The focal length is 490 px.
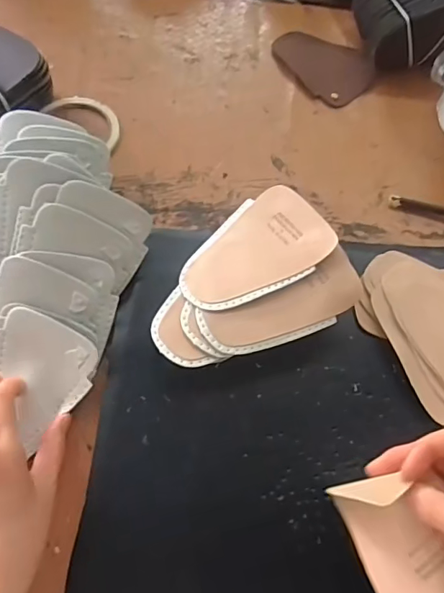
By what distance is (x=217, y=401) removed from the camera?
1.301 feet

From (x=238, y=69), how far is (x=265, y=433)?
424mm

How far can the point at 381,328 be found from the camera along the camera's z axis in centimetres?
41.4

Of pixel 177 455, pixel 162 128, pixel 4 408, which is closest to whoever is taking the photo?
pixel 4 408

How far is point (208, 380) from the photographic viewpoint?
401mm

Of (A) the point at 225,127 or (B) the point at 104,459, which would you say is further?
(A) the point at 225,127

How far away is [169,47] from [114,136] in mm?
154

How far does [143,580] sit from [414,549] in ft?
0.61

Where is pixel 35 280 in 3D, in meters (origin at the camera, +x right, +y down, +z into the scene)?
(-0.152, -0.013, 0.411)

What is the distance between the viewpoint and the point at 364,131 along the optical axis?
550mm

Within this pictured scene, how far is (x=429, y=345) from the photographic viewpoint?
399 mm

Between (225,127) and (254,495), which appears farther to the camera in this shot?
(225,127)

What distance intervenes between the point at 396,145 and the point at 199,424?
14.78 inches

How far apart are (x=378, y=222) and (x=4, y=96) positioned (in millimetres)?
390

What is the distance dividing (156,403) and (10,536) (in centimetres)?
13.0

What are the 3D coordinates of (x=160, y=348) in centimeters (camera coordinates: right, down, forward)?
(-4.8, 4.0, 38.5)

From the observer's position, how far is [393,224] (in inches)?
19.46

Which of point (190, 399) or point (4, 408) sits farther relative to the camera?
point (190, 399)

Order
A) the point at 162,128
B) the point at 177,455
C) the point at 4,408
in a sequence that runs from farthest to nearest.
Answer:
the point at 162,128, the point at 177,455, the point at 4,408

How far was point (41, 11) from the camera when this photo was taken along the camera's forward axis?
604 mm

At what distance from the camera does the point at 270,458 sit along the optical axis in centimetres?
38.0

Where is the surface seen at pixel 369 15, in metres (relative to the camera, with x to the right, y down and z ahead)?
(0.171, -0.326, 0.561)

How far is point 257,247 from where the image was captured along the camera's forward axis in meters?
0.41
